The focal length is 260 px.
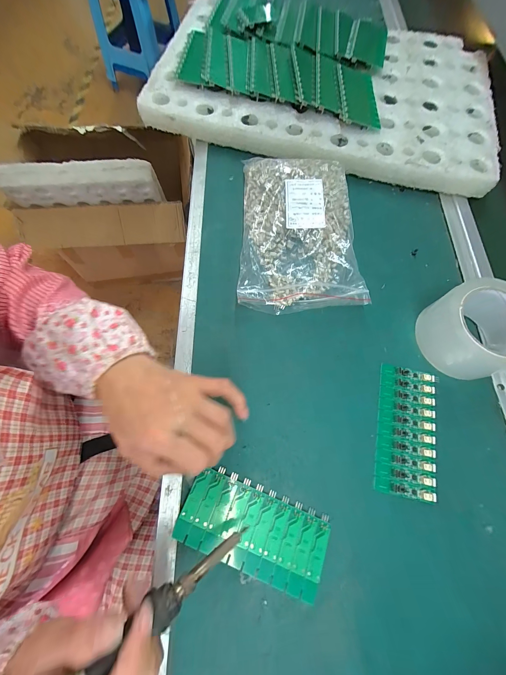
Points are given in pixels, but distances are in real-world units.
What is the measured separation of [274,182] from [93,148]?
856 mm

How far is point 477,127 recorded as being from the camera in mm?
428

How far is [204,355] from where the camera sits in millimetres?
303

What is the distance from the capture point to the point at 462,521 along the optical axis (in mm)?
269

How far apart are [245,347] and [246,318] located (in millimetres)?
38

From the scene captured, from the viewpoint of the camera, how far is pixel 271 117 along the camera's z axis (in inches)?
16.19

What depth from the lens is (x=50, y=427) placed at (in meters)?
0.261

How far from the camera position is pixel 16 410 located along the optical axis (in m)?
0.208

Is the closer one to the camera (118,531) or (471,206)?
(118,531)

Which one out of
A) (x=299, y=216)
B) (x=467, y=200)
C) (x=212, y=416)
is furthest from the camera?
(x=467, y=200)

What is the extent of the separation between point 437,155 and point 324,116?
0.186m

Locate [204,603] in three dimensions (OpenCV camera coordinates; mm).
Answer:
(-43, 235, 232)

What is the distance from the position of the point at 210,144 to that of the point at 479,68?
53.1 cm

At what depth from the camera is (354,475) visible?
0.276m

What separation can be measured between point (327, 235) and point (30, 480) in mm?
421

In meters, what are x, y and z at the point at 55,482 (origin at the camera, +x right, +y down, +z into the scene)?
(-0.208, 0.152, 0.275)

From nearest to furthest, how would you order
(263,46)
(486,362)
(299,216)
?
(486,362) < (299,216) < (263,46)

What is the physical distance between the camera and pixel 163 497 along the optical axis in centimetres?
25.5

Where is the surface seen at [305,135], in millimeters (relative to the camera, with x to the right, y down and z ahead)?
(80, -307, 400)

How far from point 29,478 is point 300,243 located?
14.52 inches

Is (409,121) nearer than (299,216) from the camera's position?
No

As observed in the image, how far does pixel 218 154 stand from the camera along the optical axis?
1.411 feet

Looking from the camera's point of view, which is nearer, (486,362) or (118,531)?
(486,362)
